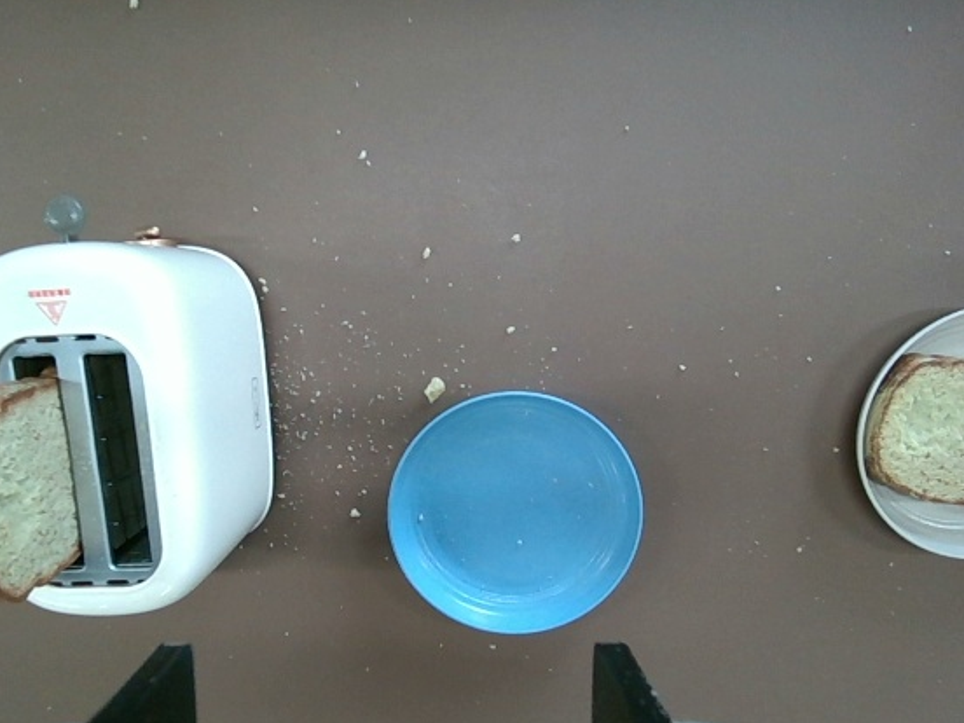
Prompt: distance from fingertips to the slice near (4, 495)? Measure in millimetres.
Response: 271

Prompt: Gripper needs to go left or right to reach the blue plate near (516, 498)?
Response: right

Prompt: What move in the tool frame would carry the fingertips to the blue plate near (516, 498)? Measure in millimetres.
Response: 71 to the right, 48 down, 376 forward

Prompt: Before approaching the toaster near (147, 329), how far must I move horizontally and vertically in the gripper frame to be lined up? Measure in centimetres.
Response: 15.1 to the left, 8.4 up

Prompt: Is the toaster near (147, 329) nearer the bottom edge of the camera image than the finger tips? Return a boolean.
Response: False

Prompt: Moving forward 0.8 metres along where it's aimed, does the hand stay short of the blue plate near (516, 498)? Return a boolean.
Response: False

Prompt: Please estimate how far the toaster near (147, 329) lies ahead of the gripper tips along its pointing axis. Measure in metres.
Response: 0.215

